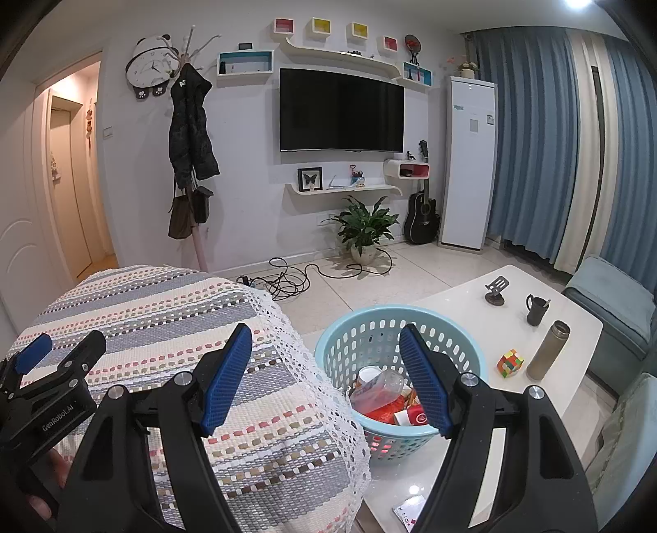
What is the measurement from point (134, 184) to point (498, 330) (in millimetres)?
2128

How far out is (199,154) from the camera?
1.083 meters

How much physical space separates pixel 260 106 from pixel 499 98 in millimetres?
2307

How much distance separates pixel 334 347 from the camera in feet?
1.340

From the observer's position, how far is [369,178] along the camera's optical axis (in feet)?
6.644

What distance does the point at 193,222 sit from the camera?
1.338 meters

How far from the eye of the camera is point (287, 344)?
28.4 centimetres

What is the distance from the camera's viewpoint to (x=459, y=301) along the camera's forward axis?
87.8 centimetres

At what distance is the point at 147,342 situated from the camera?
259 millimetres

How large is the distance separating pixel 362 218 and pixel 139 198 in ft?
5.283

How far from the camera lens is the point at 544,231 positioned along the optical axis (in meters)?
1.708

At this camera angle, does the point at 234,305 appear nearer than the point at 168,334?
No

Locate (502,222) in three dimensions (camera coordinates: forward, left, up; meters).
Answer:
(2.145, -1.814, 0.466)

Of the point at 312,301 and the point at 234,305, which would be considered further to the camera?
the point at 312,301

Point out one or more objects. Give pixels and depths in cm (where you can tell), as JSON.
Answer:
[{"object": "trash", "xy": [386, 400], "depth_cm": 37.1}, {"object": "colour cube", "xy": [510, 363], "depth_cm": 52.7}, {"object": "basket", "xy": [357, 328], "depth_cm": 44.9}, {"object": "flask", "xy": [548, 351]}, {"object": "cover", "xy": [164, 312], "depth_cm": 31.5}, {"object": "table", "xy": [460, 295], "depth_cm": 91.1}]

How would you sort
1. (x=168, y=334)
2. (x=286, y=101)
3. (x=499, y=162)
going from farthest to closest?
(x=499, y=162), (x=286, y=101), (x=168, y=334)

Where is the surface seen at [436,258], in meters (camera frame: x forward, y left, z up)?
(2.133, -0.975, 0.078)

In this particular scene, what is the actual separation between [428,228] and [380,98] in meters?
1.338
